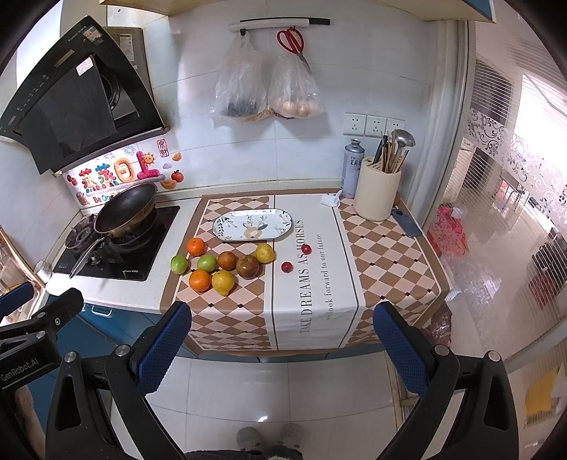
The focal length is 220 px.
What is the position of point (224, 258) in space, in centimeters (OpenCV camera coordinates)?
(-16.5, 5.1, 61.2)

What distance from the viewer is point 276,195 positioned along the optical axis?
916mm

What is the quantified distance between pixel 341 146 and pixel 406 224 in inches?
15.80

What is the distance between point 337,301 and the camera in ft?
1.813

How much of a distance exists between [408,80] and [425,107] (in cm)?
14.2

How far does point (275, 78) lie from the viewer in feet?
1.863

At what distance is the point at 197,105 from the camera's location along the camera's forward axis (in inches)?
25.89

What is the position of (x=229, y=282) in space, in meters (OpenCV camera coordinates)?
(-0.141, 0.113, 0.566)

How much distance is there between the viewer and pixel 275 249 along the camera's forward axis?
693 millimetres

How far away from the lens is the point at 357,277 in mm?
603

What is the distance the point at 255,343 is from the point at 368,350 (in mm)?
777

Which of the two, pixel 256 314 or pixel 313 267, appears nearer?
pixel 256 314

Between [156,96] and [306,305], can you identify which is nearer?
[306,305]

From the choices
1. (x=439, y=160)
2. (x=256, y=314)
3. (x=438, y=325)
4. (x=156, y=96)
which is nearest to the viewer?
(x=256, y=314)

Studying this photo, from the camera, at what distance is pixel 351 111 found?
0.693m

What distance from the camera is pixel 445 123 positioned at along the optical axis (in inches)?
21.58

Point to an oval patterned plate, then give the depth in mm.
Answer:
(252, 225), 774 mm

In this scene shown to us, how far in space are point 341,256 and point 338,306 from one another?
176 millimetres
